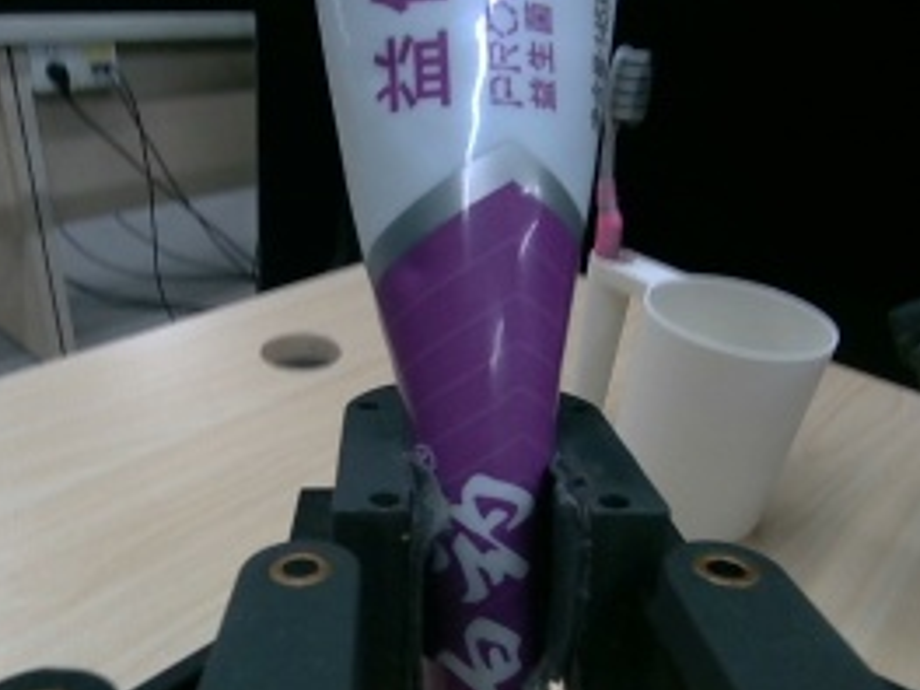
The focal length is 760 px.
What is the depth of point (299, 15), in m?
1.255
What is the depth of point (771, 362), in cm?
27.4
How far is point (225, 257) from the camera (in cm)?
217.8
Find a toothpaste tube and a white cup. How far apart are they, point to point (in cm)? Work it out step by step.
Toothpaste tube: pixel (463, 57), depth ≈ 7.1 cm
White cup: pixel (687, 401), depth ≈ 29.2 cm
Difference in the image plane ≈ 10.8 cm
Depth difference = 29.2 − 7.1 = 22.1 cm
Total distance = √(difference in the image plane² + depth difference²) = √(10.8² + 22.1²) = 24.6 cm
